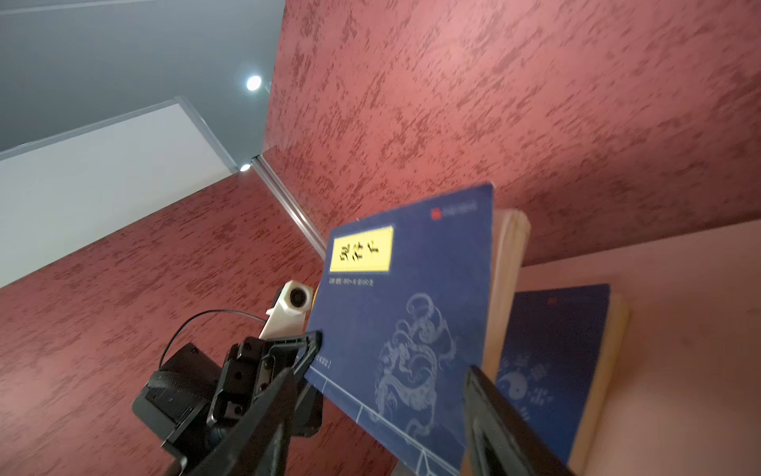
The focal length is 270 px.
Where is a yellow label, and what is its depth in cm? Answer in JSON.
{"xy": [360, 250], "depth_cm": 21.3}
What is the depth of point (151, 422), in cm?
27.3
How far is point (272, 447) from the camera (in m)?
0.078
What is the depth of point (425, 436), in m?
0.119
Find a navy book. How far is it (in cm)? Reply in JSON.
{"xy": [400, 311], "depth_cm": 15.9}
